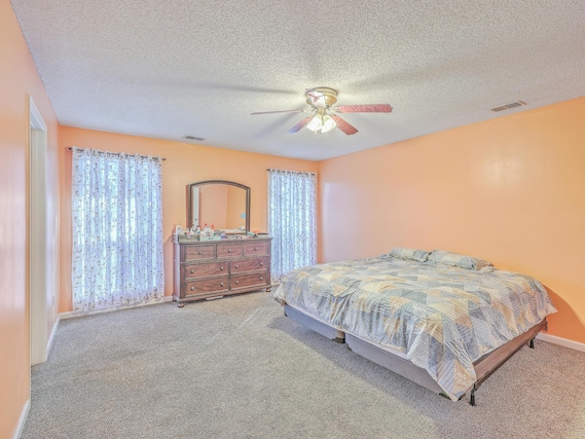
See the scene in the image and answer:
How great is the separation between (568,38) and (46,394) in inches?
177

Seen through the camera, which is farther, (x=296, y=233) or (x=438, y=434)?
(x=296, y=233)

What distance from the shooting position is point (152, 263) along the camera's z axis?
14.9ft

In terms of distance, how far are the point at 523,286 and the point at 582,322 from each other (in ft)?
2.55

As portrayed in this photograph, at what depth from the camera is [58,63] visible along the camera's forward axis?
237cm

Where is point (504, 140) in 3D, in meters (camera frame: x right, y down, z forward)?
(2.53, -0.95, 3.49)

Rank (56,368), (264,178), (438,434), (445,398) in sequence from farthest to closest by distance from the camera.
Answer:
1. (264,178)
2. (56,368)
3. (445,398)
4. (438,434)

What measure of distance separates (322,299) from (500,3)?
2.59 meters

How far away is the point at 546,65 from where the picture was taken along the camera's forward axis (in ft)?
7.57

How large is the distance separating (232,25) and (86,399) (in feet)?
9.21

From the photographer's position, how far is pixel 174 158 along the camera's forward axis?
4788mm

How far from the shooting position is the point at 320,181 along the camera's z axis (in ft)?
20.8

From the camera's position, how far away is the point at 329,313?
9.43ft

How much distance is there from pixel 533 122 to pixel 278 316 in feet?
12.4

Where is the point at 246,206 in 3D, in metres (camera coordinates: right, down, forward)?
(-0.84, -0.25, 5.48)

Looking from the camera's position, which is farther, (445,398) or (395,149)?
(395,149)

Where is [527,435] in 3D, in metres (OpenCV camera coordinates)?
(1.44, 1.32, 1.78)

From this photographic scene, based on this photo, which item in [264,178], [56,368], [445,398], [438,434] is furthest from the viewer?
[264,178]

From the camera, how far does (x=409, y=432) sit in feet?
6.05

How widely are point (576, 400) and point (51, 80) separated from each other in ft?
16.2

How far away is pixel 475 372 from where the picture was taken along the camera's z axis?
2019 mm

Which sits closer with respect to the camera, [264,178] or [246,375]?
[246,375]

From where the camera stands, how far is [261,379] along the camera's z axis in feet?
8.04
